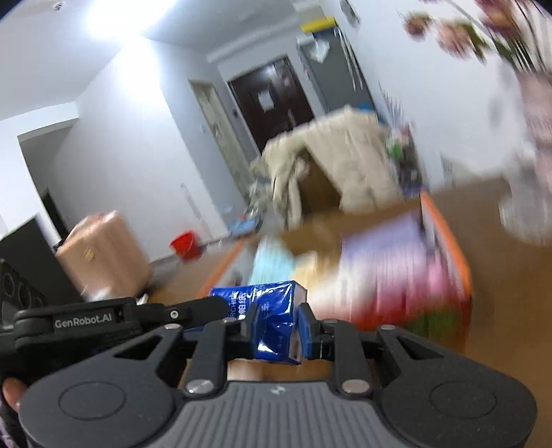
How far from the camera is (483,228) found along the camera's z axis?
0.32 m

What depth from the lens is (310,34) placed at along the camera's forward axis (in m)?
2.39

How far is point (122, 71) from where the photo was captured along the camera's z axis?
2.31 meters

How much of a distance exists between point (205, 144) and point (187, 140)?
40.7 cm

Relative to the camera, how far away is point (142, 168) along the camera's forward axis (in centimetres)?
279.3

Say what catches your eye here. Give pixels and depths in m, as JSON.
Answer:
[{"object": "red bucket", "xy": [185, 244], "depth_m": 2.948}, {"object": "cardboard box", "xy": [104, 253], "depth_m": 0.546}]

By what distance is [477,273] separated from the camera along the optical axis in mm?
257

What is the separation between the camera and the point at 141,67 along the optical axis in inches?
89.99

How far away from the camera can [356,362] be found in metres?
0.06

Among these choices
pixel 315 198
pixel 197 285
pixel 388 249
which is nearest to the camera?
pixel 388 249

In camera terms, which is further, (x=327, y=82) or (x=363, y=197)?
(x=327, y=82)

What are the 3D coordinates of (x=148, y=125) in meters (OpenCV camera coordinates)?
(-1.411, -1.122, 2.563)

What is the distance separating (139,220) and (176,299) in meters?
2.99

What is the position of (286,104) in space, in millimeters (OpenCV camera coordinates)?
(181, -2091, 4304)

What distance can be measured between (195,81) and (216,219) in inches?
80.10

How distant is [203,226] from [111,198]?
4.605 feet

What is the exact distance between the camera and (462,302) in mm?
175

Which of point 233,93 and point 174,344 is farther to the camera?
point 233,93
